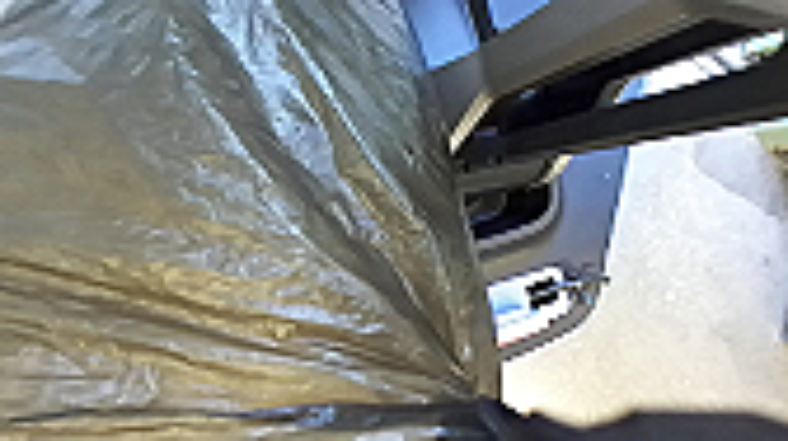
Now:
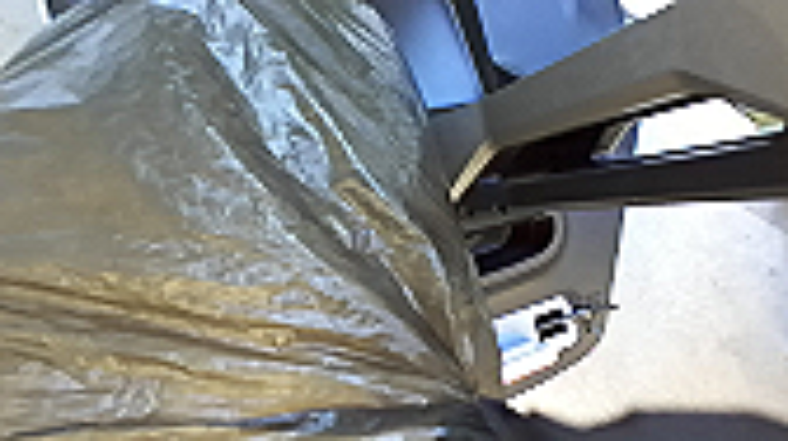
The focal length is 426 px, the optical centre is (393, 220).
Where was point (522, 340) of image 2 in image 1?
[513, 307]
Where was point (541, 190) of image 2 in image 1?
[538, 135]
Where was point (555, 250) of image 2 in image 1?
[551, 218]
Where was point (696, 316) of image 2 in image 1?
[689, 302]
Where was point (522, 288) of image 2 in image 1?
[517, 255]
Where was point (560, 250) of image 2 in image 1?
[556, 219]
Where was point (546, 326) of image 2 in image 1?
[542, 292]
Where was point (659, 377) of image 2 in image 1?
[649, 360]
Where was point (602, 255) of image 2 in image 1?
[598, 227]
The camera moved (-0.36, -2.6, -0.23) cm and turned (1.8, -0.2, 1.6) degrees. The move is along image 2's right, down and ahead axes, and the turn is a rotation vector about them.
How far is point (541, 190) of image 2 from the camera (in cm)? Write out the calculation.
Same point in image 1: (538, 135)
Lens distortion: small
With the camera's turn undone = (538, 135) rotated by (-1.8, 0.2, -1.6) degrees = (537, 145)
Disparity in y = 145 − 190 = -45 px
Pixels from centre = 145 − 220 = -75 px
Depth = (focal length × move down − pixels from centre × move ahead) / disparity = (426 × (-2.6) − (-75) × (-0.23)) / (-45) = (-1107.6 − 17.25) / (-45) = -1124.85 / (-45) = 25.0 cm
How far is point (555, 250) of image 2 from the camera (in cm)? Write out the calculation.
Same point in image 1: (551, 218)
Lens distortion: small
With the camera's turn undone = (551, 218) rotated by (-1.8, 0.2, -1.6) degrees = (553, 227)
Disparity in y = 227 − 250 = -23 px
Pixels from centre = 227 − 220 = 7 px
Depth = (focal length × move down − pixels from centre × move ahead) / disparity = (426 × (-2.6) − 7 × (-0.23)) / (-23) = (-1107.6 − (-1.61)) / (-23) = -1105.99 / (-23) = 48.1 cm
